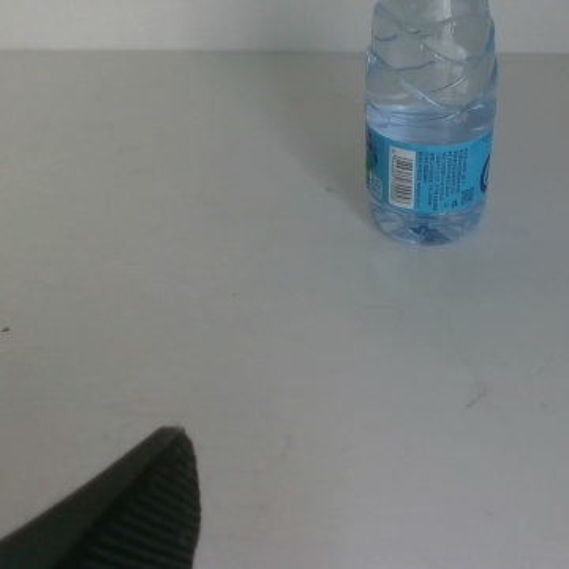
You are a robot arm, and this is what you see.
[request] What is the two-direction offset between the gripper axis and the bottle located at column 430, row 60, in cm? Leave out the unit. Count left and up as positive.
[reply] (-1.5, +5.3)
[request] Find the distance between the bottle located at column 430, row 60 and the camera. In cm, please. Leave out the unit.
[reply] 32.0
